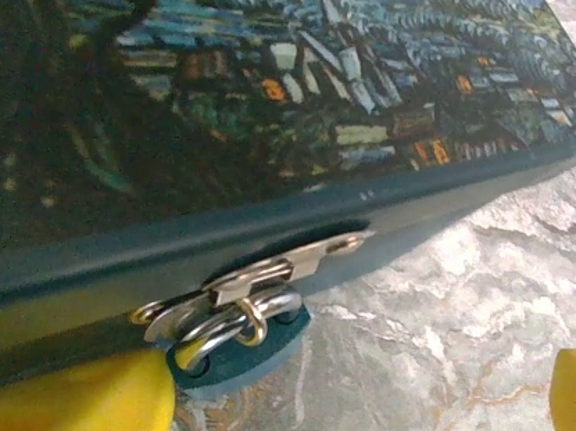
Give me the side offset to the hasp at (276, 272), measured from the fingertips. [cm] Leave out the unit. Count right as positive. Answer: -1.2
